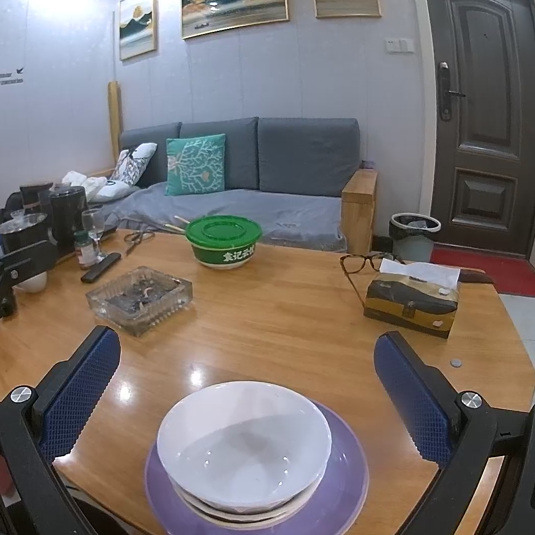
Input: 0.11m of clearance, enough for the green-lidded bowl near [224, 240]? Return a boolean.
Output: False
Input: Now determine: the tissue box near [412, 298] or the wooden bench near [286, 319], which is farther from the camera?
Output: wooden bench
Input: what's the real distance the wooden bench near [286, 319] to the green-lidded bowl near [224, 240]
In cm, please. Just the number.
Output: 23.3
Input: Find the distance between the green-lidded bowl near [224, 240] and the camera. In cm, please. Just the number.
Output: 65.8
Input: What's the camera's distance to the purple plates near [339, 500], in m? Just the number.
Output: 0.193
